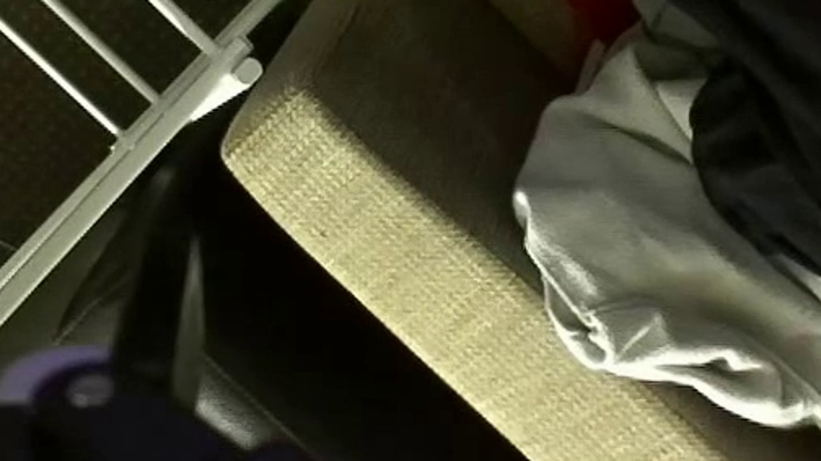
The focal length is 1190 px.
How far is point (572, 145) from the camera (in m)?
0.763
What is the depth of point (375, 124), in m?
0.753
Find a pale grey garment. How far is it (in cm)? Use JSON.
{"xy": [676, 307], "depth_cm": 73.6}
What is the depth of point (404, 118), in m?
0.775
